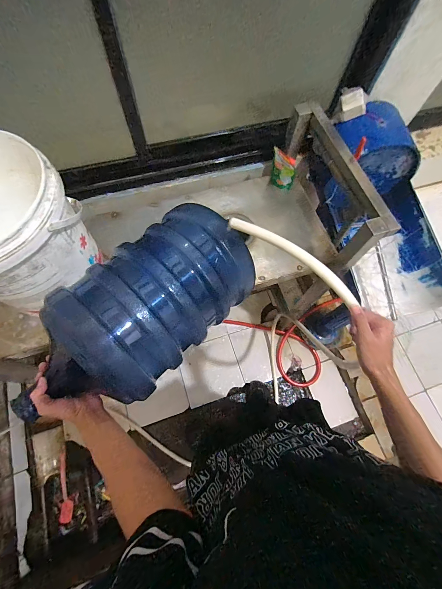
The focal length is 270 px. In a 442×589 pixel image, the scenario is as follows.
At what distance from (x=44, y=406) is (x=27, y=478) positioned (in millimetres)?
1119

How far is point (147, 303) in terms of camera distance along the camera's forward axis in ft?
1.464

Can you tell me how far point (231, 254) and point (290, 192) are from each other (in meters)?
0.485

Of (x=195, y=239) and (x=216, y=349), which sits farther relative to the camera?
(x=216, y=349)

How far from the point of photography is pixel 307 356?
1.421m

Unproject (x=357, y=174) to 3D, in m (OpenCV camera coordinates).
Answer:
(0.337, -0.297, 0.659)

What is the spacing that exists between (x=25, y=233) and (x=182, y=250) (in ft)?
0.904

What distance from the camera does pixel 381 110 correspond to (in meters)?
0.779

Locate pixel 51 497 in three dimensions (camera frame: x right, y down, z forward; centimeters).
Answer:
(-80.2, 96.3, 126.1)

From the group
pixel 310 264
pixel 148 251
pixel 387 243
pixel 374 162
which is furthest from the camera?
pixel 387 243

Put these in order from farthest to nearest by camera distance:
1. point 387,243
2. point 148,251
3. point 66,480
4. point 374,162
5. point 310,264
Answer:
1. point 66,480
2. point 387,243
3. point 374,162
4. point 148,251
5. point 310,264

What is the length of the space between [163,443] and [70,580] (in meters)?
0.686

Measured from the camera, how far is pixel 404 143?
0.798m

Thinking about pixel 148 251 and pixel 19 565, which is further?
pixel 19 565

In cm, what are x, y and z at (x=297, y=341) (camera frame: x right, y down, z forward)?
(40.8, 25.4, 143.1)

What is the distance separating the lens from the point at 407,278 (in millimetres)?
888

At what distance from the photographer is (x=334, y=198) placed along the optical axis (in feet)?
2.570

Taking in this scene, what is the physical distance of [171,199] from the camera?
87.3cm

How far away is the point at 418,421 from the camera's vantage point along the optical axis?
384mm

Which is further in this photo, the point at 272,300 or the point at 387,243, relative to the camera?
the point at 272,300

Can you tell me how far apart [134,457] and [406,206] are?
104.2 centimetres

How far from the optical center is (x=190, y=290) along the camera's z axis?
0.478 metres

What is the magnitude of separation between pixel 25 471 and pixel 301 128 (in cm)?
172.4
